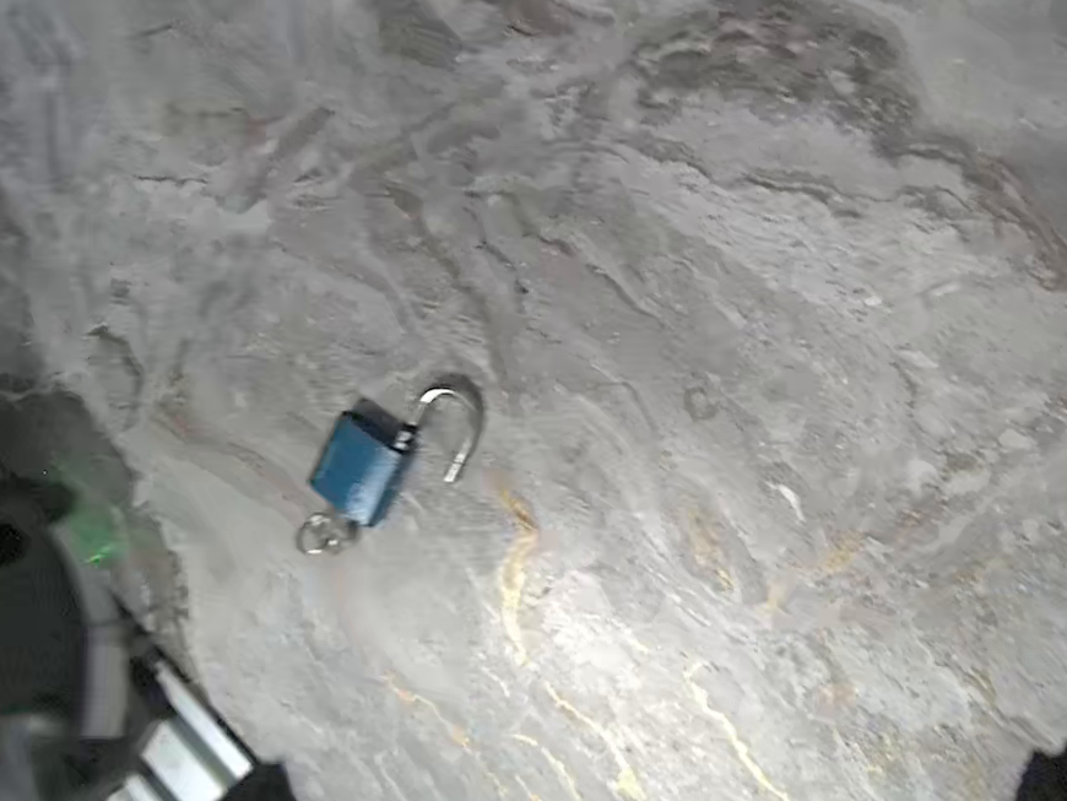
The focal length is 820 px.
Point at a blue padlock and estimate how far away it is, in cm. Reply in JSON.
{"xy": [367, 456], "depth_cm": 35.7}
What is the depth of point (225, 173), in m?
0.403
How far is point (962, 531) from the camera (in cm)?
30.2
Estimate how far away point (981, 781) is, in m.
0.296
